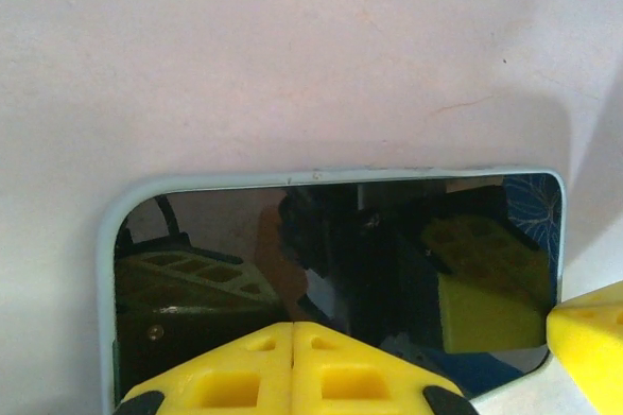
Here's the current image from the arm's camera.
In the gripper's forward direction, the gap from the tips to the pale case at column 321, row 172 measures 2.7 centimetres.
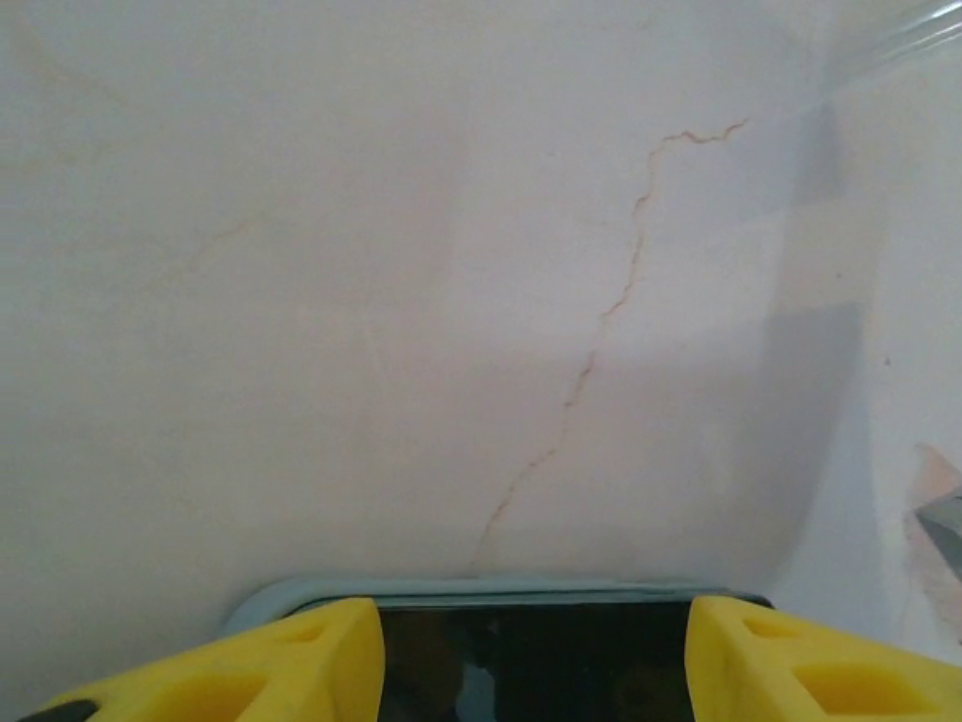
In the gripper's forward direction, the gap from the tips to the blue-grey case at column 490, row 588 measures 3.5 centimetres.
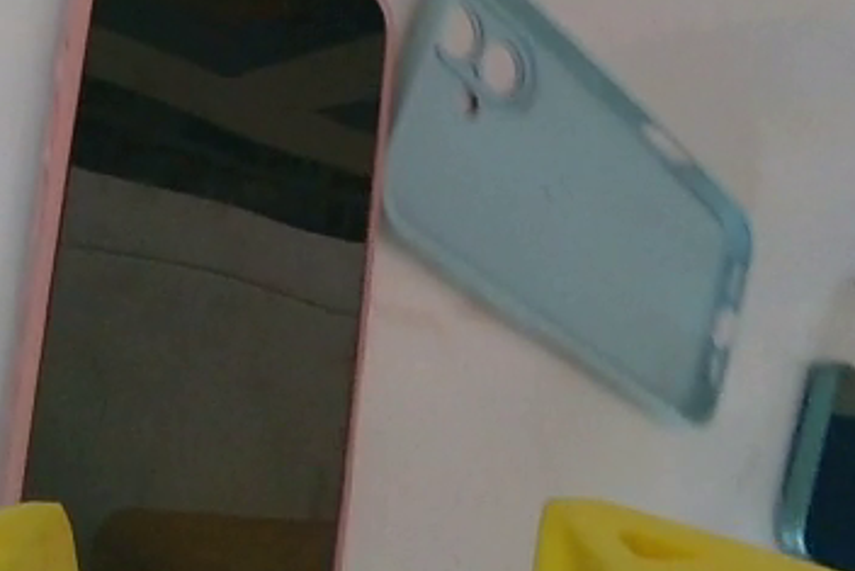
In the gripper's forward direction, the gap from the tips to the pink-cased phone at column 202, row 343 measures 8.3 centimetres.
